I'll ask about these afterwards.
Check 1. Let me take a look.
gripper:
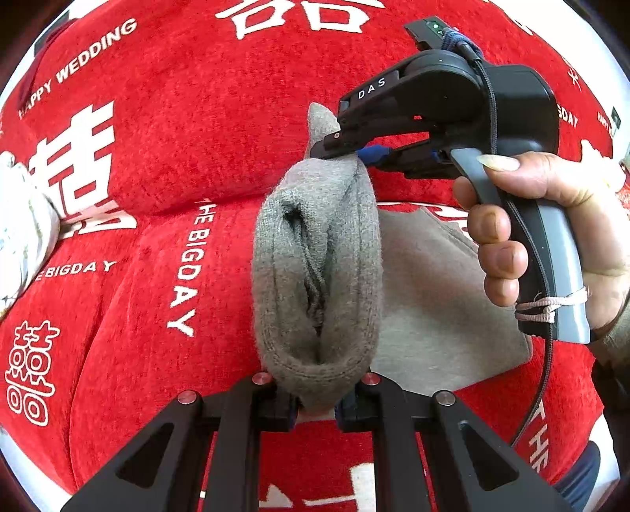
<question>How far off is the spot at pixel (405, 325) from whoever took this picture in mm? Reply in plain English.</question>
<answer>223 mm or so.</answer>
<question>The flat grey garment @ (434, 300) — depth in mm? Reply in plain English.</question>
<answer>That's 245 mm.</answer>
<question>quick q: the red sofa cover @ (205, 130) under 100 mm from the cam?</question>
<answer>No.</answer>
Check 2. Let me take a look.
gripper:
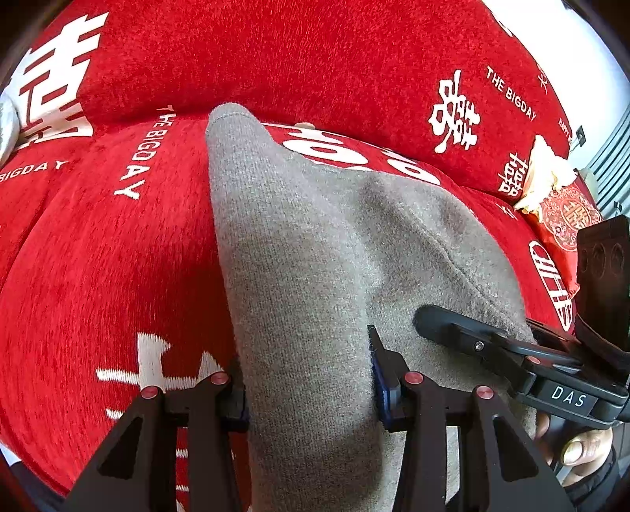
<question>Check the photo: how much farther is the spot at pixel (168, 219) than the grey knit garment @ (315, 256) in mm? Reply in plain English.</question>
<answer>It's 75 mm farther away.</answer>
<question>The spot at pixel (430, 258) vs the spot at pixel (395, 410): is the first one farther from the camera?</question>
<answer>Yes.</answer>
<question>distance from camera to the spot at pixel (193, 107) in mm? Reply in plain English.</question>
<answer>295 mm from the camera.</answer>
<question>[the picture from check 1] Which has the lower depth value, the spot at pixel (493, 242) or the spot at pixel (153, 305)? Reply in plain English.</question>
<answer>The spot at pixel (493, 242), it seems.</answer>
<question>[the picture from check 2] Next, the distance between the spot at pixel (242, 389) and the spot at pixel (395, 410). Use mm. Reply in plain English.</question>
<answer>It comes to 53 mm.</answer>
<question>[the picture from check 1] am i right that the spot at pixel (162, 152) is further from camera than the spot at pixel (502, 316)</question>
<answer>Yes.</answer>
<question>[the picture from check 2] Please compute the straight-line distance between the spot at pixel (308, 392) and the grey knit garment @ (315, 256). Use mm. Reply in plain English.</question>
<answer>~51 mm</answer>
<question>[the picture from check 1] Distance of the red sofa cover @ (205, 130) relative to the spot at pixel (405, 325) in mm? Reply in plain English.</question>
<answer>Looks like 351 mm.</answer>
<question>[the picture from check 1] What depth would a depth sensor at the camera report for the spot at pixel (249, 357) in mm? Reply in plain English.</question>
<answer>201 mm or so.</answer>
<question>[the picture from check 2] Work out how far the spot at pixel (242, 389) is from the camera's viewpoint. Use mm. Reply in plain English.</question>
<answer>Its depth is about 75 mm.</answer>
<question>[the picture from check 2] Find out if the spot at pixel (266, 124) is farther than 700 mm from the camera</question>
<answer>No.</answer>
